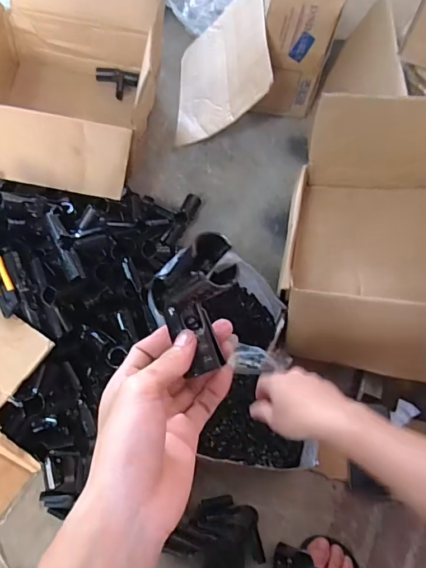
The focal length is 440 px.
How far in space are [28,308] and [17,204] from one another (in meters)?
0.181

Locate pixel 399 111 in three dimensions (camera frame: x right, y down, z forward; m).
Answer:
(0.314, -0.291, 0.807)

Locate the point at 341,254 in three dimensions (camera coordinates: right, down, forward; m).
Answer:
(0.229, -0.052, 0.831)

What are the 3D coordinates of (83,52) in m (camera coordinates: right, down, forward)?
(-0.299, -0.522, 0.998)

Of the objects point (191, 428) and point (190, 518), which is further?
point (190, 518)

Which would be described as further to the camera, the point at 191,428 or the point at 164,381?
the point at 191,428

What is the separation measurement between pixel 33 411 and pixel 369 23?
94.5 centimetres

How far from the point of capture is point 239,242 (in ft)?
2.990

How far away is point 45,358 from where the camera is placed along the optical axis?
0.622m

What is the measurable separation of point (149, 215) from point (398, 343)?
19.68 inches

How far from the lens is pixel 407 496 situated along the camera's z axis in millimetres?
381

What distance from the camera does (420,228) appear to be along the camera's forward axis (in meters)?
0.842

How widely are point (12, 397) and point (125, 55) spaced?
0.805 m

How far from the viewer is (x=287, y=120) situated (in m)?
1.065

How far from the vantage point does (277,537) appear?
0.688 metres

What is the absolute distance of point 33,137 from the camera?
0.796m

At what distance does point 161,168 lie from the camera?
979mm

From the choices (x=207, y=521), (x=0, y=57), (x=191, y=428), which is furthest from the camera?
(x=0, y=57)

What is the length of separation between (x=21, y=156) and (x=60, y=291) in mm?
303

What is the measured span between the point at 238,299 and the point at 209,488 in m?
0.335

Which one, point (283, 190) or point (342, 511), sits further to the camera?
point (283, 190)

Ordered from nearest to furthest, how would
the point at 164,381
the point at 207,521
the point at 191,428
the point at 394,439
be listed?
the point at 164,381, the point at 191,428, the point at 394,439, the point at 207,521

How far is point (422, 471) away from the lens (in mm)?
377
